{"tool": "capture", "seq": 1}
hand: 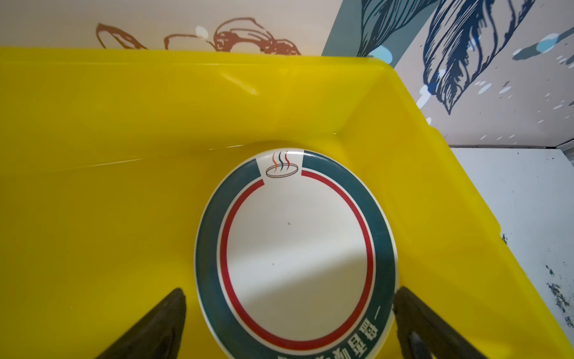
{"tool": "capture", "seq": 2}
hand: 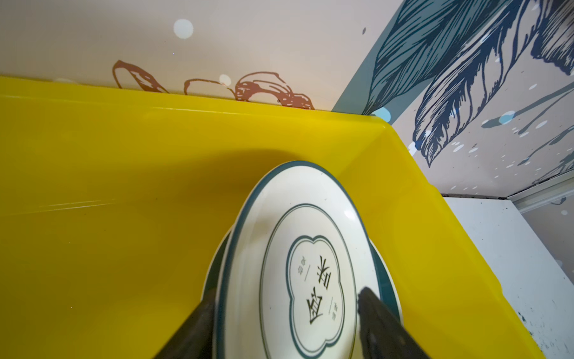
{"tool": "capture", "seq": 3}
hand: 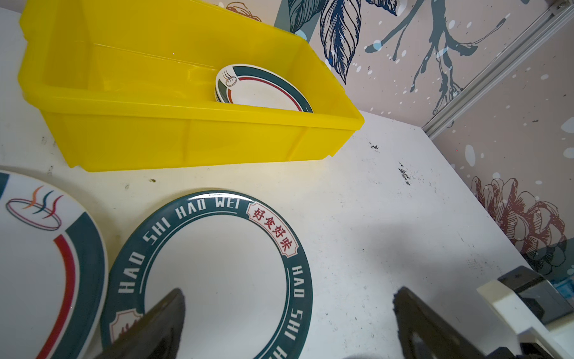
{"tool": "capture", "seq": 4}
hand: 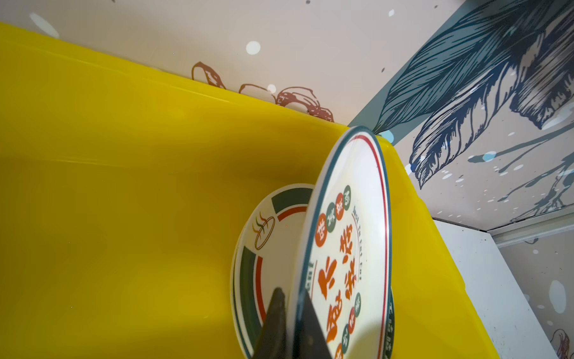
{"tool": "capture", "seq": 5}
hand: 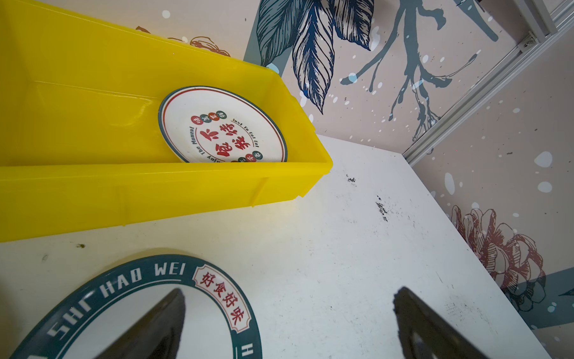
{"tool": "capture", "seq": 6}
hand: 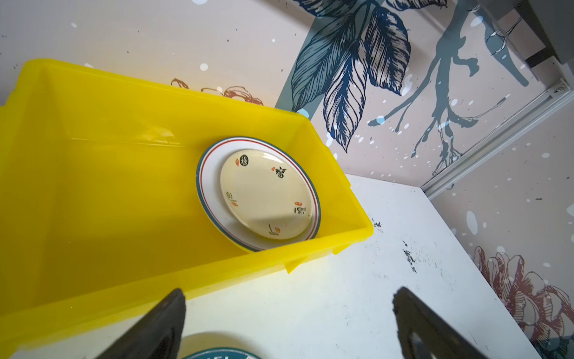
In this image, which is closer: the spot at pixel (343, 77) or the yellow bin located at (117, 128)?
The yellow bin located at (117, 128)
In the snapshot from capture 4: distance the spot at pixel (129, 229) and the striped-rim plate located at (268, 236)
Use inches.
4.4 inches
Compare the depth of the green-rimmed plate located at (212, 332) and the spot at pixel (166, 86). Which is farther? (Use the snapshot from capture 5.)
The spot at pixel (166, 86)
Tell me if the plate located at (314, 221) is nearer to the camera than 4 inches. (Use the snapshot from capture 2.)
No
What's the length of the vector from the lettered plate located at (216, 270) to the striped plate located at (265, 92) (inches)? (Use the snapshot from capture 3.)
12.0 inches
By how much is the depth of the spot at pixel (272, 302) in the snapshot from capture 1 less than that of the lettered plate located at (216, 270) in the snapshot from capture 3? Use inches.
2.0 inches
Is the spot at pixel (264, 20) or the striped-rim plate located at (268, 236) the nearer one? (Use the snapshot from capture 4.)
The spot at pixel (264, 20)
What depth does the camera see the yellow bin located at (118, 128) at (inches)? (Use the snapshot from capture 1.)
6.2 inches
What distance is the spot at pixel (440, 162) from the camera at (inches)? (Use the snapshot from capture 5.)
27.5 inches
